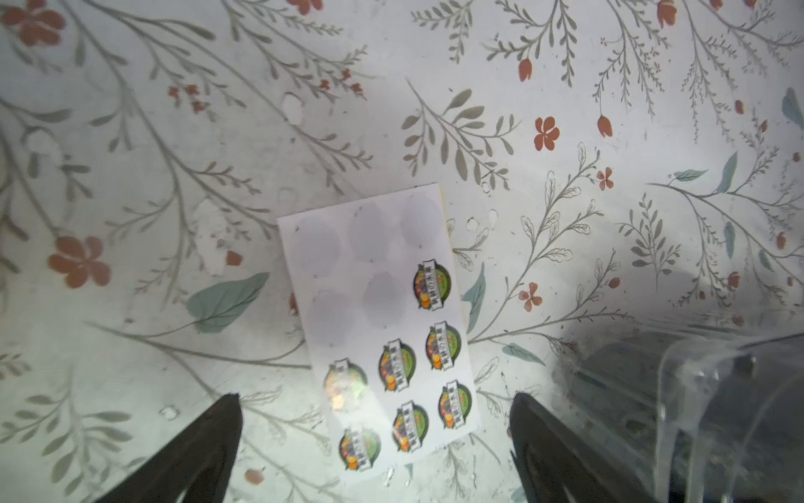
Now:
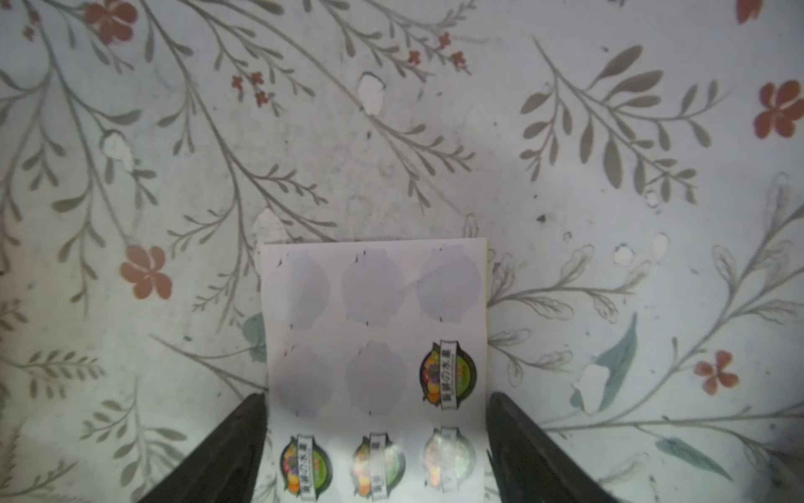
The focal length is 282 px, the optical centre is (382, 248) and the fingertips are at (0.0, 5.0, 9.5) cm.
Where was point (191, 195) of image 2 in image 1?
[130, 189]
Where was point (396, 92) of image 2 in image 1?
[312, 108]
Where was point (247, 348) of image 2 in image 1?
[192, 322]
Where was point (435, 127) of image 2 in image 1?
[343, 136]
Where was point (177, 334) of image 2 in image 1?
[117, 318]
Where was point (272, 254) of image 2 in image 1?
[213, 237]
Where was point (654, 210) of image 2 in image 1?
[487, 195]
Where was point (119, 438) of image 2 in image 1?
[50, 432]
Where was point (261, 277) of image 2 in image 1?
[203, 257]
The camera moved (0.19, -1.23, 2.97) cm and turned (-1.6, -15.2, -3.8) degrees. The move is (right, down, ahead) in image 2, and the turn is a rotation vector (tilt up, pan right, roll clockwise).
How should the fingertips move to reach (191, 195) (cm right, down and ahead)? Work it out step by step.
Same point in image 1: (130, 189)
Lens distortion: small
With the camera's turn undone = (130, 189) rotated by (1.6, 15.2, 3.8) degrees = (244, 179)
Disparity in x = 244 - 191 = 53 px
Pixels from centre = 244 - 382 = -138 px
Depth = (focal length * move right - pixels from centre * move ahead) / disparity = (282 * 0.19 - (-138) * 2.97) / 53 = (53.58 - (-409.86)) / 53 = 463.44 / 53 = 8.7 cm
Right of the camera = (x - centre x) * depth / focal length = (191 - 382) * 8.7 / 282 = -5.9 cm
Down from the camera = (y - centre y) * depth / focal length = (195 - 248) * 8.7 / 282 = -1.6 cm
Offset = (right, down, depth) - fingertips = (-5.9, -1.6, 8.7) - (0.0, 5.0, 9.5) = (-5.9, -6.6, -0.8) cm
Between the fingers? no
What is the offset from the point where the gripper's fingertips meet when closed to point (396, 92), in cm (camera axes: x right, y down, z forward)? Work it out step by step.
Same point in image 1: (312, 108)
Lens distortion: small
With the camera's turn undone = (312, 108) rotated by (1.6, 15.2, 3.8) degrees = (397, 100)
Disparity in y = 100 - 92 = 8 px, too small to triangulate
Depth by eye ~ 8.6 cm
Right of the camera ~ 0.4 cm
Down from the camera ~ -4.5 cm
Offset = (right, down, depth) - fingertips = (0.4, -4.5, 8.6) - (0.0, 5.0, 9.5) = (0.4, -9.5, -0.9) cm
Between the fingers? no
